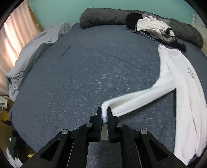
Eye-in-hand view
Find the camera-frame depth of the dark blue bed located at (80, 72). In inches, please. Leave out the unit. 9.4
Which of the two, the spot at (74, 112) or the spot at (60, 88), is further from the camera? spot at (60, 88)
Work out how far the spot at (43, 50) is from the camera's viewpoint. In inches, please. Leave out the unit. 13.3
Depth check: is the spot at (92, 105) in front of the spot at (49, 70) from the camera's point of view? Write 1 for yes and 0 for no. 1
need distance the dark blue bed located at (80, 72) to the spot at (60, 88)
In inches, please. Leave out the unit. 3.1
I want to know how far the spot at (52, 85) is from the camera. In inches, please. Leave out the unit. 8.7
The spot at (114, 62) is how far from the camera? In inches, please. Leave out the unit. 9.9
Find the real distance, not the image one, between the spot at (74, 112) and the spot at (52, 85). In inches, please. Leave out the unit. 4.8
